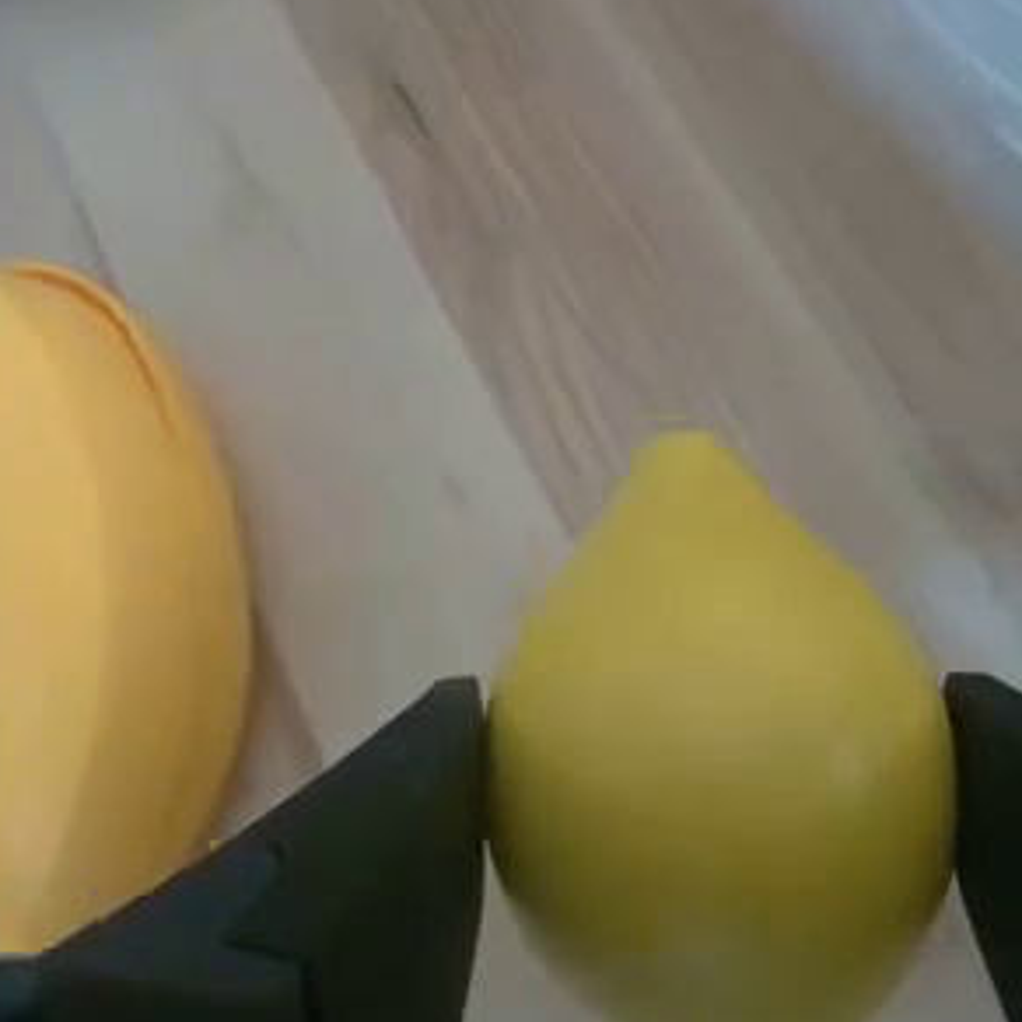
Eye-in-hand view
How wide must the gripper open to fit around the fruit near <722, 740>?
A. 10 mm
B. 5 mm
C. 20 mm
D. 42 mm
D. 42 mm
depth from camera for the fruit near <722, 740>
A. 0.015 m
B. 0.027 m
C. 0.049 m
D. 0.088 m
D. 0.088 m
